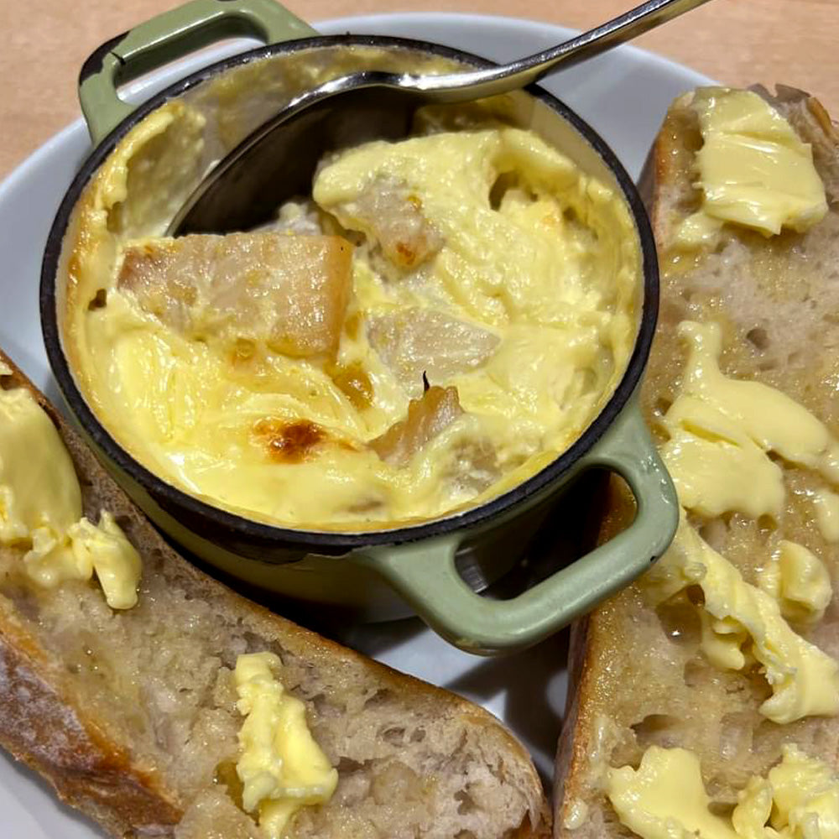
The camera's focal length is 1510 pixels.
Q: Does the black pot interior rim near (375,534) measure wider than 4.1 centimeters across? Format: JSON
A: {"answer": true}
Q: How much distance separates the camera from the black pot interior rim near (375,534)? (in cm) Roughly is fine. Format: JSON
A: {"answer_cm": 23}
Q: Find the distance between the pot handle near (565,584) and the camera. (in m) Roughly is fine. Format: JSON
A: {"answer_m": 0.23}
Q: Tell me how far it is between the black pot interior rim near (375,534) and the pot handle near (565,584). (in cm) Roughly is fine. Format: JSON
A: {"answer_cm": 3}
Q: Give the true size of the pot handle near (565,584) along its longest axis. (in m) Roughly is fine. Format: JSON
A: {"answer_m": 0.04}
